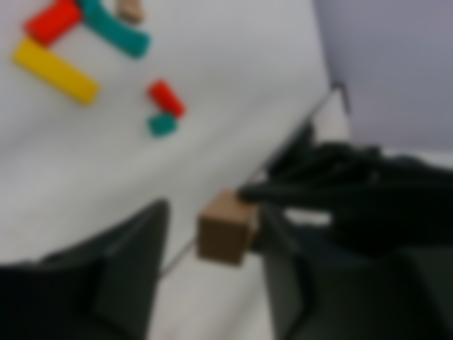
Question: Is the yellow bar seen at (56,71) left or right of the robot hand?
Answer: left

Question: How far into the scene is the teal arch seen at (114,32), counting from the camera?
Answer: 30.6 centimetres

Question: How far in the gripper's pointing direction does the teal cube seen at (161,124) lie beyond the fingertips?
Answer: 18.6 centimetres

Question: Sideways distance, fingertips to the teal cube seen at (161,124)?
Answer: left by 7.3 centimetres

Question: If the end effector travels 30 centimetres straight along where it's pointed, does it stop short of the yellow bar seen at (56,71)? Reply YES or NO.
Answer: NO

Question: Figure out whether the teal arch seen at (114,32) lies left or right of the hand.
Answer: left

